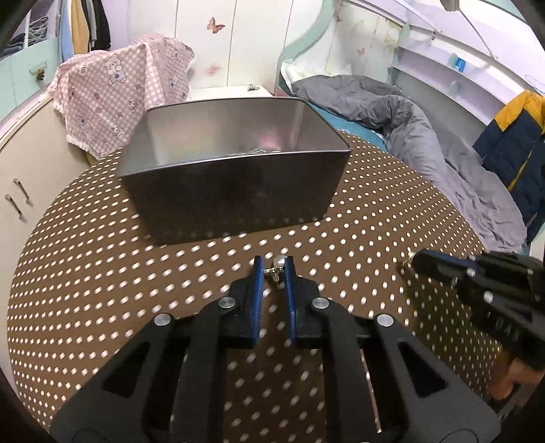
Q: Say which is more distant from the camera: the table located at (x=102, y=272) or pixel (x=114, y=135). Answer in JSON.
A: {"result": "pixel (x=114, y=135)"}
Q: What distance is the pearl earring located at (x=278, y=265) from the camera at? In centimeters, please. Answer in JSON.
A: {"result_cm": 13.2}
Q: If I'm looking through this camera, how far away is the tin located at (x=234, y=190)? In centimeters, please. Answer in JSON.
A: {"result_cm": 11.8}
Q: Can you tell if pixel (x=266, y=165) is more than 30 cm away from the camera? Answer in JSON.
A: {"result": false}
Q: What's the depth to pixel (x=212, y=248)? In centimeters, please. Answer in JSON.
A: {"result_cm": 14.1}
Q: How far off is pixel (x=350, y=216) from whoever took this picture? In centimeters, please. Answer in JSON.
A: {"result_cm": 17.6}
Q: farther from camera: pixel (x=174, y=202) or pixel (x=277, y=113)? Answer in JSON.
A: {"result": "pixel (x=277, y=113)"}
